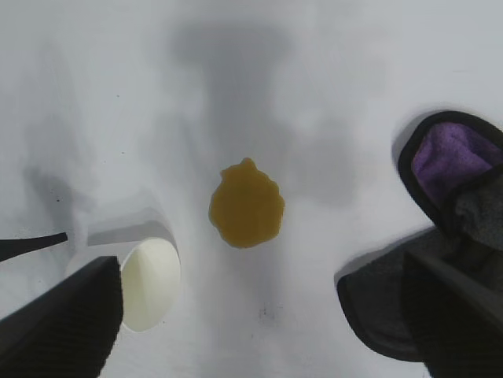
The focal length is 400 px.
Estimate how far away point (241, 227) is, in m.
0.318
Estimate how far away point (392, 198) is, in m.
0.273
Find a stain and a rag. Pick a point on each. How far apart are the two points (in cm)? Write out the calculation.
Stain: pixel (246, 205), depth ≈ 31.6 cm
Rag: pixel (376, 294), depth ≈ 26.3 cm
Gap in the image plane ≈ 10.1 cm
Depth gap = 31.6 - 26.3 = 5.3 cm
Distance = sqrt(gap in the image plane^2 + depth gap^2) = sqrt(10.1^2 + 5.3^2) = 11.4 cm
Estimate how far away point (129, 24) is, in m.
0.367
